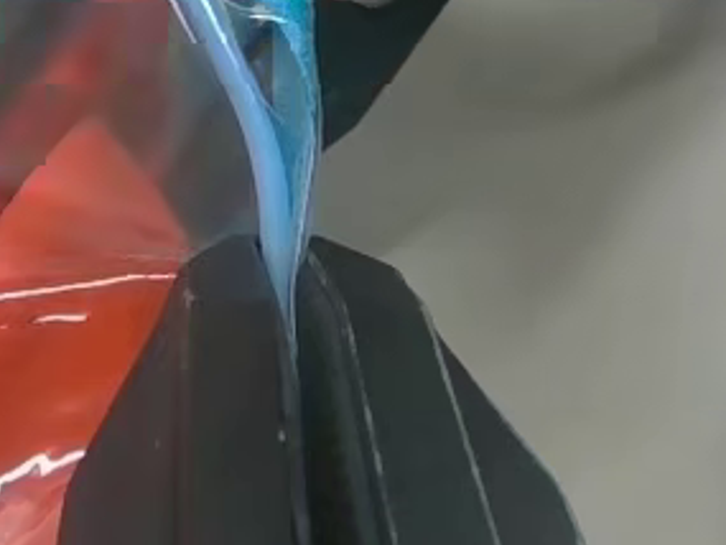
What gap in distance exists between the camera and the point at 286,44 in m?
0.10

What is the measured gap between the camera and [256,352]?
71 mm

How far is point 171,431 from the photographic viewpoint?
0.213 ft

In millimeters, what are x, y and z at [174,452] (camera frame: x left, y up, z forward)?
(12, -11, 64)

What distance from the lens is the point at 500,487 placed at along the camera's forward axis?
2.67 inches

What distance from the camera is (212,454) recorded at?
0.06m

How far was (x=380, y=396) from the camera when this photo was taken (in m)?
0.07

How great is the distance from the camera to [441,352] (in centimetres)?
7.7

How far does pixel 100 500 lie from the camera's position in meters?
0.06

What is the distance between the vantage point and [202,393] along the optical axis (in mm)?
67

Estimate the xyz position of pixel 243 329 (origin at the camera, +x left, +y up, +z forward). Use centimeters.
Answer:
(0.9, -0.4, 7.3)
